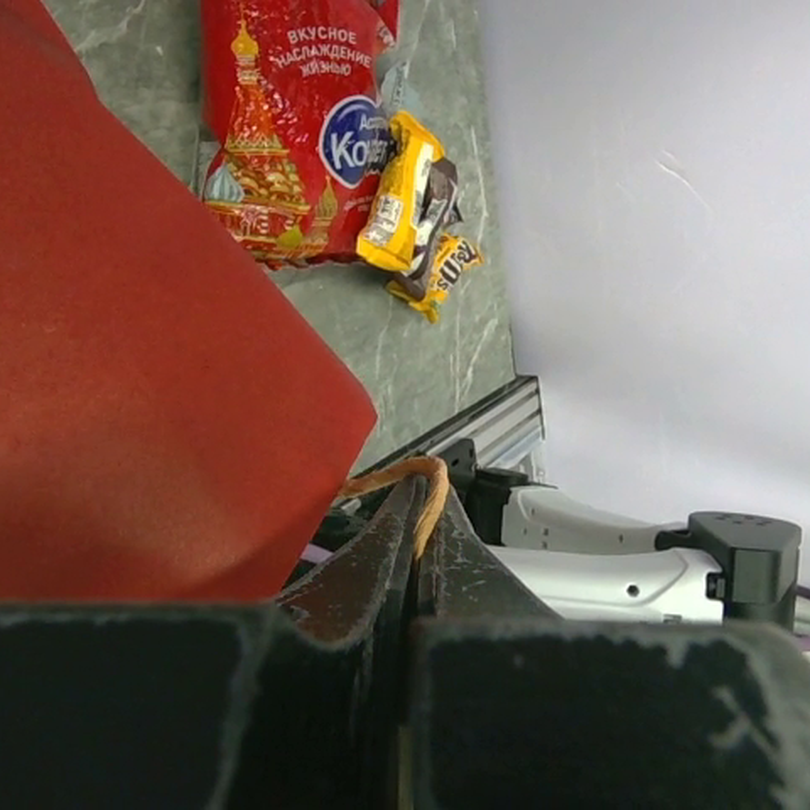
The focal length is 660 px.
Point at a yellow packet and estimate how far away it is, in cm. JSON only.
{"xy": [387, 237], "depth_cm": 51.8}
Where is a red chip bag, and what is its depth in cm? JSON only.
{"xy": [294, 117], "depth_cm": 42.4}
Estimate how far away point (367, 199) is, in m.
0.521
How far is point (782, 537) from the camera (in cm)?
34.7
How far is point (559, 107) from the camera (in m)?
0.777
